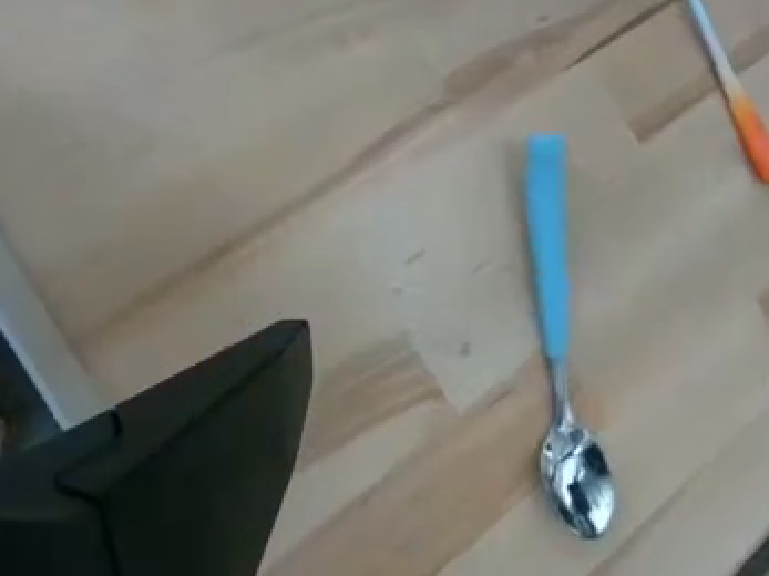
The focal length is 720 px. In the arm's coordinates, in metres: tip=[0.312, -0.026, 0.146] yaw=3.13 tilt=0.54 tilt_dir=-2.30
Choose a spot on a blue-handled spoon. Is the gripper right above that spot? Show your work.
Blue-handled spoon: pixel (550, 315)
Going straight down, the gripper lands at: (350, 296)
Gap right in the image ~ 0.078 m
Gap up in the image ~ -0.009 m
Image right, in the arm's axes = (cos(yaw), sin(yaw)) = (cos(3.13), sin(3.13)) = (-1.000, 0.012)
Image up, in the arm's axes = (-sin(yaw), cos(yaw)) = (-0.012, -1.000)
Move = gap right * image right + gap up * image up = 0.078 * (-1.000, 0.012) + (-0.009) * (-0.012, -1.000) = (-0.078, 0.010) m
New position = tip + move = (0.312, -0.026) + (-0.078, 0.010) = (0.234, -0.016) m
Distance to move = sqrt((-0.078)**2 + 0.010**2) = 0.079 m
Lined up (within 0.02 m)? 0.079 >= 0.02, so no
